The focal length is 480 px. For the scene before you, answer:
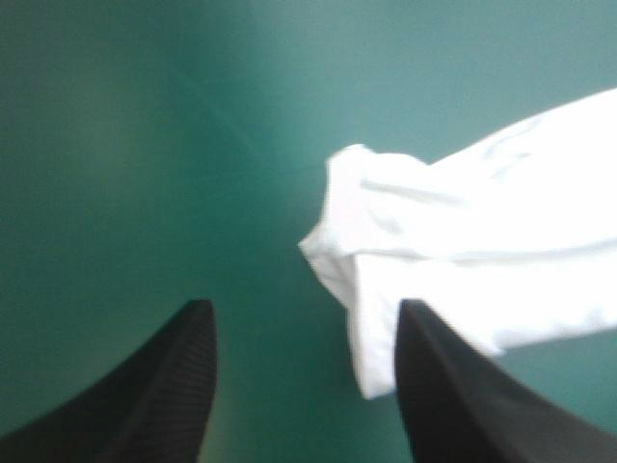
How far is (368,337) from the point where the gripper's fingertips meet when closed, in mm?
146

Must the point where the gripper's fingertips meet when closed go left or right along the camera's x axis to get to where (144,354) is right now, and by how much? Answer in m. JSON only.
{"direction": "left", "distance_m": 0.031}

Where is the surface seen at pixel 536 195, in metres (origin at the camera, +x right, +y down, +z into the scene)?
(0.123, -0.007, 0.256)

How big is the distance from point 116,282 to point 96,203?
0.052 m

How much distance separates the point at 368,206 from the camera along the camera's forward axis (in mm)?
268

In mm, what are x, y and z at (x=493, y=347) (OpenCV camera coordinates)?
(97, 72, 247)

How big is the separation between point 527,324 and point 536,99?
0.414ft

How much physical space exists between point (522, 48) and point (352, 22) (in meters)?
0.101

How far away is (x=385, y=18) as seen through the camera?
294 mm

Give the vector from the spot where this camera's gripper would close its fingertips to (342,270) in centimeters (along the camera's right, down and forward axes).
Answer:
(2.0, 0.4, 15.1)

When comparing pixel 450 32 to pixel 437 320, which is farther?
pixel 450 32

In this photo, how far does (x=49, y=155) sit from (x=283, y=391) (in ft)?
0.691

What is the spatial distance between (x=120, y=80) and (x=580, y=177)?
0.281 metres

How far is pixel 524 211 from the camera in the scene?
0.838ft

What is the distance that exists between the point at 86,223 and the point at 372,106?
0.632 feet

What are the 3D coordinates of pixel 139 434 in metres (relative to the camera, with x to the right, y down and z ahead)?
(-0.023, 0.032, 0.068)

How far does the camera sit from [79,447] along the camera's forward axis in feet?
0.200

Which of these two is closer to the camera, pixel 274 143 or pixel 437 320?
pixel 437 320

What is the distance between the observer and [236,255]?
286 mm

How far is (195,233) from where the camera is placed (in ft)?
0.958

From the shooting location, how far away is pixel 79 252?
0.300 metres

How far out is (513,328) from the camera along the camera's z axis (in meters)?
0.250

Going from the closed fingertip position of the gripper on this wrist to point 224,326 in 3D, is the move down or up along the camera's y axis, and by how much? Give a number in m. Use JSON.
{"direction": "down", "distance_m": 0.038}

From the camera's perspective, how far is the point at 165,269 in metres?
0.291
